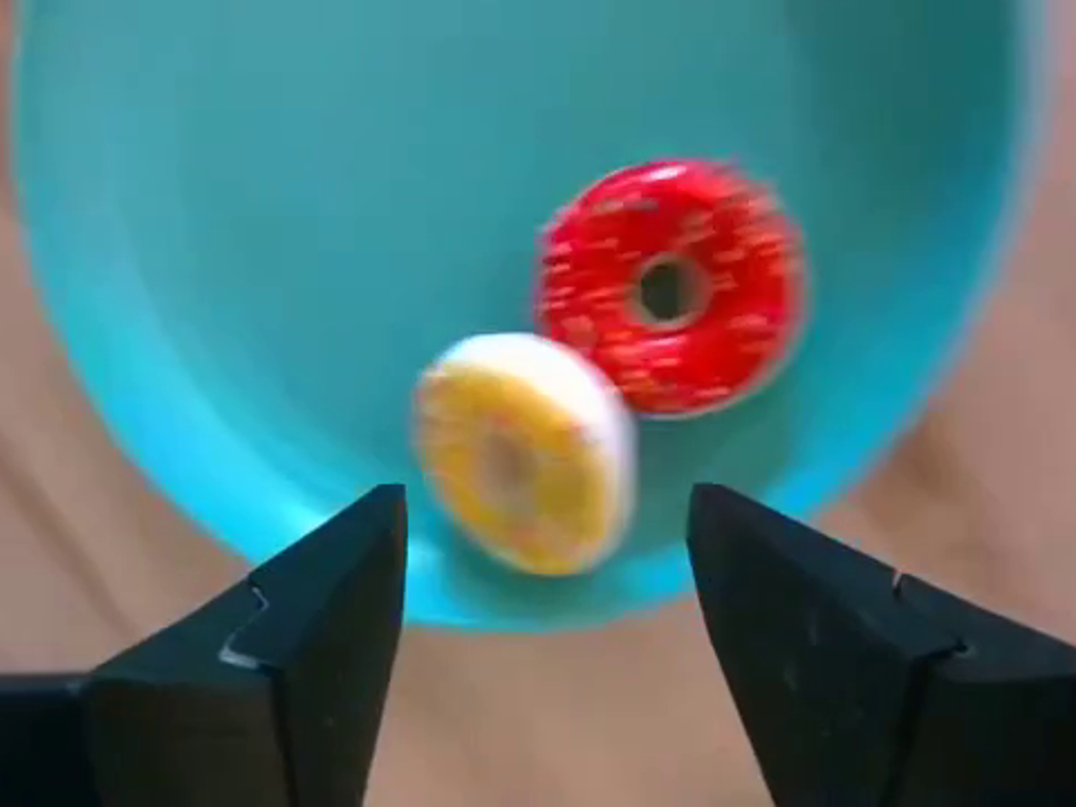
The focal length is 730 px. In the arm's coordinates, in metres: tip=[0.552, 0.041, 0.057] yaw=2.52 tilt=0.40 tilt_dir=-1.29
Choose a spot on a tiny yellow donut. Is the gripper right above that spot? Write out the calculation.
Tiny yellow donut: pixel (525, 456)
Going straight down, the gripper lands at: (590, 493)
Offset right in the image ≈ -0.013 m
Offset up in the image ≈ 0.006 m
Image right, in the arm's axes = (cos(yaw), sin(yaw)) = (cos(2.52), sin(2.52)) = (-0.813, 0.582)
Image up, in the arm's axes = (-sin(yaw), cos(yaw)) = (-0.582, -0.813)
Move = offset right × image right + offset up × image up = -0.013 × (-0.813, 0.582) + 0.006 × (-0.582, -0.813) = (0.007, -0.012) m
Target = tip + move = (0.552, 0.041) + (0.007, -0.012) = (0.559, 0.029) m
Distance to move = √(0.007² + (-0.012)²) = 0.014 m
Lined up (within 0.02 m)? 0.014 < 0.02, so yes
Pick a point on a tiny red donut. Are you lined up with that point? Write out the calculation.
Tiny red donut: pixel (671, 285)
Going straight down, the gripper lands at: (590, 493)
Offset right in the image ≈ 0.011 m
Offset up in the image ≈ 0.036 m
Image right, in the arm's axes = (cos(yaw), sin(yaw)) = (cos(2.52), sin(2.52)) = (-0.813, 0.582)
Image up, in the arm's axes = (-sin(yaw), cos(yaw)) = (-0.582, -0.813)
Move = offset right × image right + offset up × image up = 0.011 × (-0.813, 0.582) + 0.036 × (-0.582, -0.813) = (-0.030, -0.023) m
Target = tip + move = (0.552, 0.041) + (-0.030, -0.023) = (0.522, 0.018) m
Distance to move = √((-0.030)² + (-0.023)²) = 0.038 m
Lined up (within 0.02 m)? 0.038 ≥ 0.02, so no
